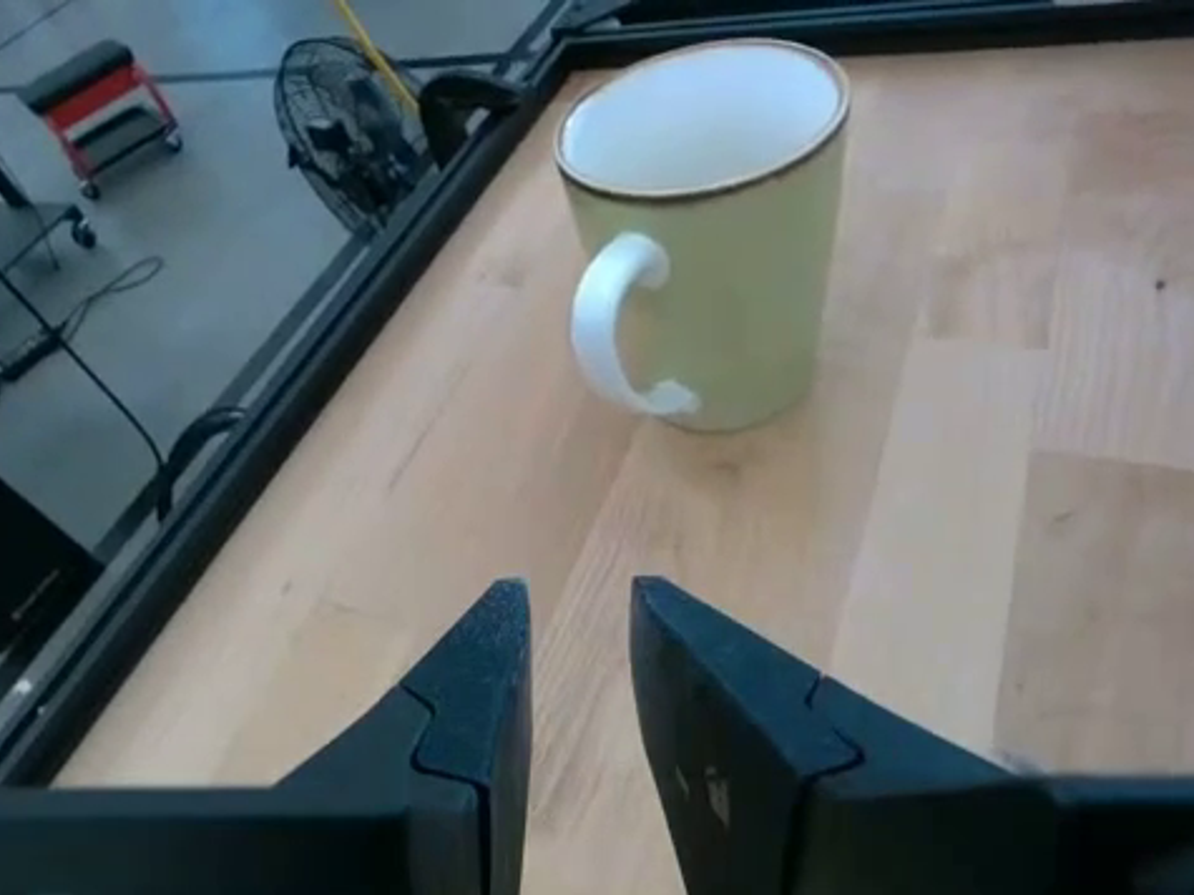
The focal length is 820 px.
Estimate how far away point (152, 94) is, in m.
2.85
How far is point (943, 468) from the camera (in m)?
0.29
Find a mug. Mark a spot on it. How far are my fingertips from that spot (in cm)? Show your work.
Where the fingertips would meet: at (572, 603), depth ≈ 11.0 cm
Mug: at (705, 139), depth ≈ 25.9 cm
Ahead = object depth − fingertip depth = 25.9 − 11.0 = 14.9 cm
Right of the fingertips ≈ 5.6 cm
Down from the fingertips ≈ -12.2 cm
Distance = √(ahead² + right² + down²) = √(14.9² + 5.6² + (-12.2)²) = 20.1 cm
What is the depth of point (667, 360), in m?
0.30
